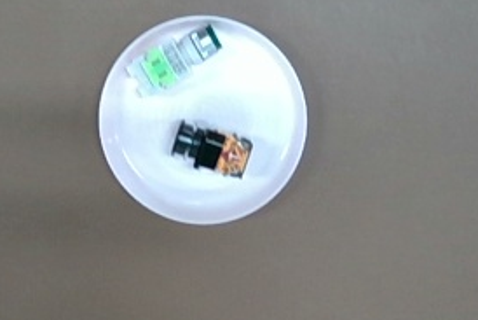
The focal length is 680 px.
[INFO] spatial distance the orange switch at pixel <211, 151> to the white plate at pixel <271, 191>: 6.6 cm
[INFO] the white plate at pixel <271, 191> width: 18.7 cm
